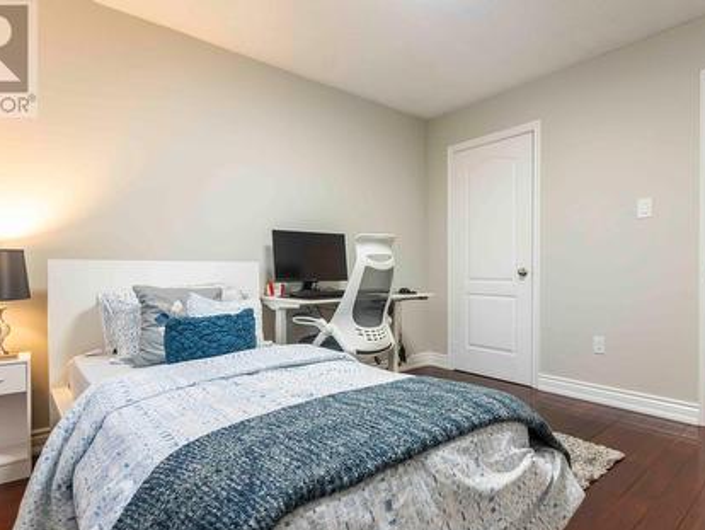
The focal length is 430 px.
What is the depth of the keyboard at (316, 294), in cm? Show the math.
Opposite edges: (289, 294), (343, 292)
Physical size ~ 39.9 cm
Size in pixels = sqrt((343 - 289)**2 + (294 - 292)**2) = 54 px
Depth = focal length * physical size / size in pixels = 430 * 39.9 / 54 = 317.7 cm
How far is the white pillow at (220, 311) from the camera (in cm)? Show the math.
Opposite edges: (188, 297), (260, 326)
Physical size ~ 39.1 cm
Size in pixels = sqrt((260 - 188)**2 + (326 - 297)**2) = 78 px
Depth = focal length * physical size / size in pixels = 430 * 39.1 / 78 = 215.6 cm
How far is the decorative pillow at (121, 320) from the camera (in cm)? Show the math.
Opposite edges: (117, 291), (126, 358)
Physical size ~ 34.9 cm
Size in pixels = sqrt((126 - 117)**2 + (358 - 291)**2) = 68 px
Depth = focal length * physical size / size in pixels = 430 * 34.9 / 68 = 220.7 cm
